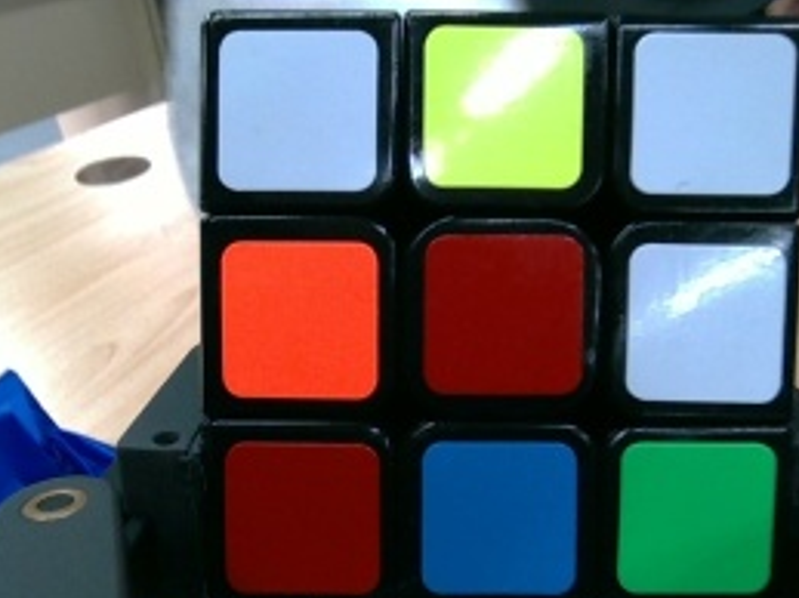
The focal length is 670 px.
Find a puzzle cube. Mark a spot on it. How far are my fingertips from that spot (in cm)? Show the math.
Where the fingertips would meet: pixel (451, 379), depth: about 11.2 cm
Puzzle cube: pixel (504, 306), depth: about 7.1 cm
Forward = object depth - fingertip depth = 7.1 - 11.2 = -4.1 cm
Right of the fingertips: about 0.2 cm
Down from the fingertips: about -0.8 cm
Total distance = sqrt(forward^2 + right^2 + down^2) = sqrt((-4.1)^2 + 0.2^2 + (-0.8)^2) = 4.2 cm
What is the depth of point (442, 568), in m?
0.074
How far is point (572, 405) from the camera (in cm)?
7.2
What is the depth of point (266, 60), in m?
0.068
